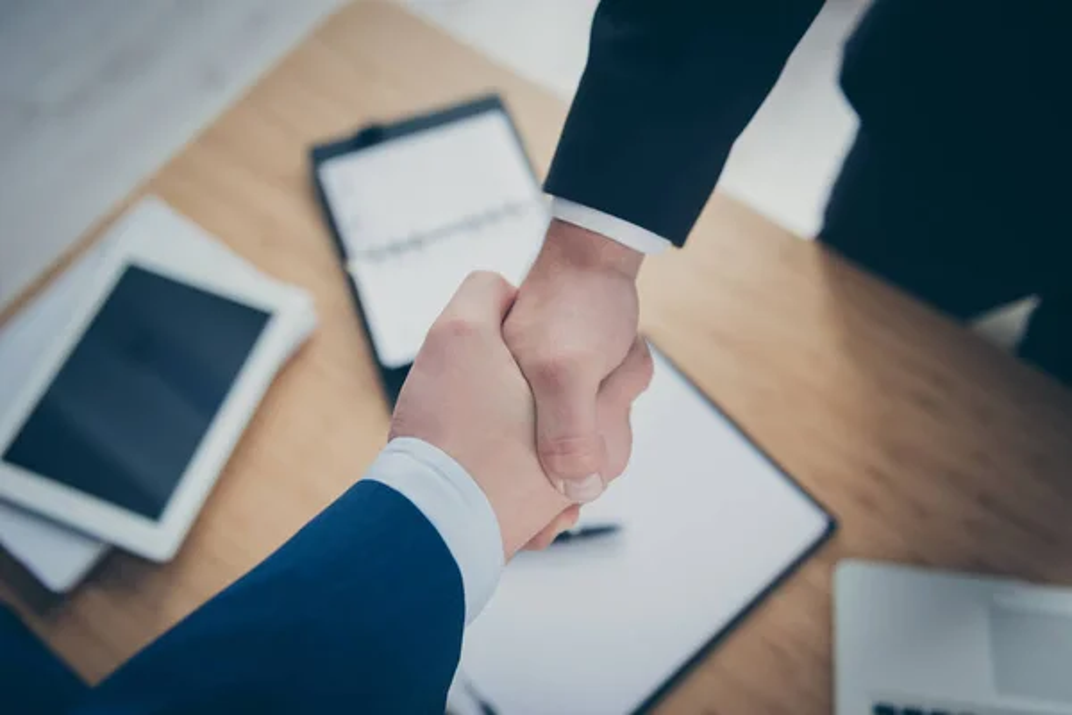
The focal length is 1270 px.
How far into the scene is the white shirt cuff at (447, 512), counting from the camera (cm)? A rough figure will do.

61

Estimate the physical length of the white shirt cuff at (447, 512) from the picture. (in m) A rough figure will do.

0.08

